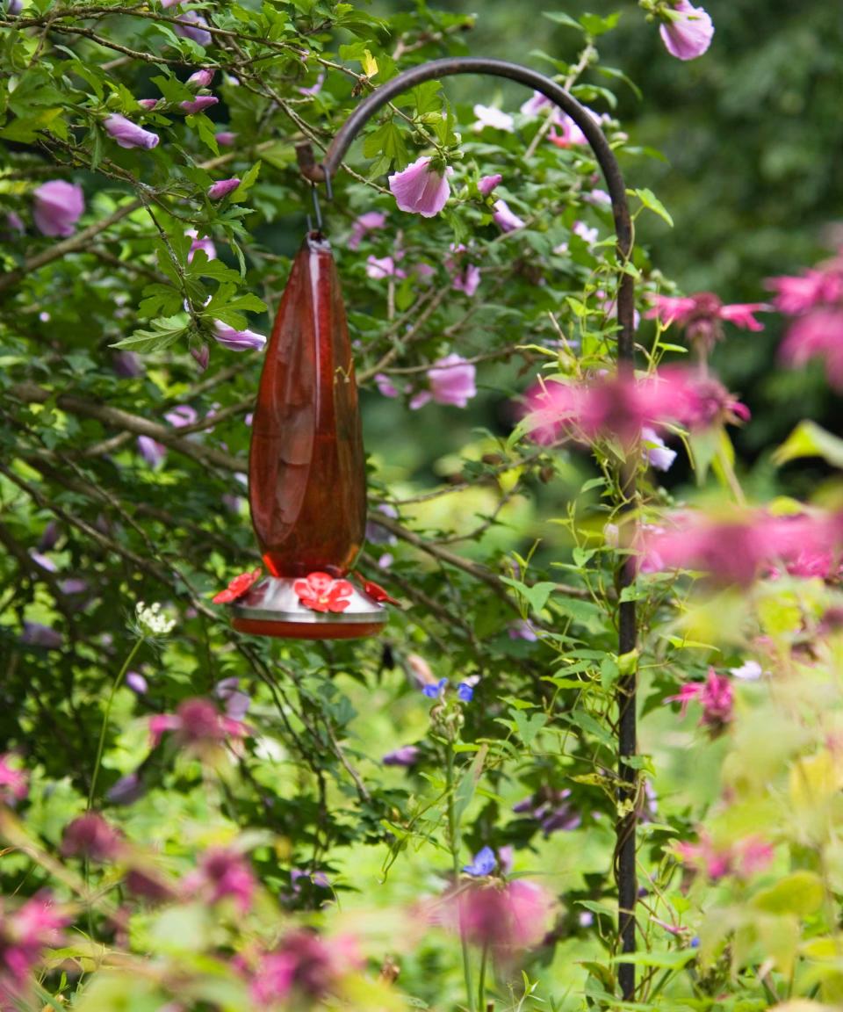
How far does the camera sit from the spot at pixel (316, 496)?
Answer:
150.4 cm
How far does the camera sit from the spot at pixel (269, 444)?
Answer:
151.2 cm
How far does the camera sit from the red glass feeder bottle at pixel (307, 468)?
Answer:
149.9 cm
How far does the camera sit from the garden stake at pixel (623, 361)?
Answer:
183.8 cm
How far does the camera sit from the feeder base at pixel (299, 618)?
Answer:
146.6 cm
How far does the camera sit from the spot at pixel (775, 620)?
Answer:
132.2 cm
